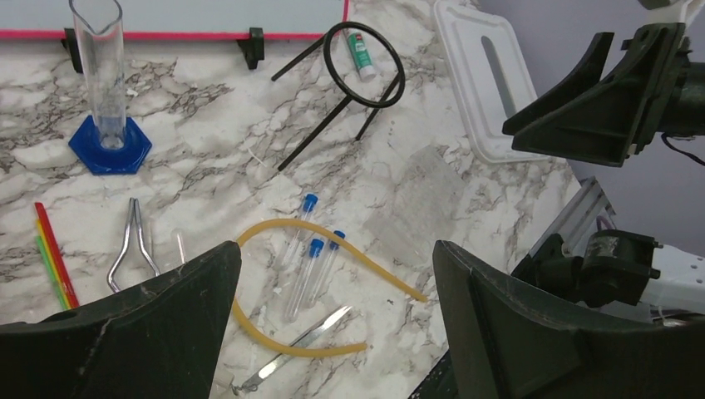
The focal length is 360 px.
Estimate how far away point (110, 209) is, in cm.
28.8
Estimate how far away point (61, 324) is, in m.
0.066
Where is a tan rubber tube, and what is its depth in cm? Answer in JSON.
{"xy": [292, 351], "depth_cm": 32.4}
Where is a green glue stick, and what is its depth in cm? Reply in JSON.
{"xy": [363, 70], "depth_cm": 45.9}
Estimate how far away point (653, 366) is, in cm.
4.6
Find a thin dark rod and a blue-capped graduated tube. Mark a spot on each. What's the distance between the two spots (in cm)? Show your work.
Thin dark rod: at (314, 46), depth ≈ 43.1 cm
Blue-capped graduated tube: at (312, 259), depth ≈ 36.7 cm
Offset in the image plane ≈ 24.6 cm
Depth offset = 43.1 − 36.7 = 6.4 cm
Total distance = √(offset in the image plane² + depth offset²) = √(24.6² + 6.4²) = 25.4 cm
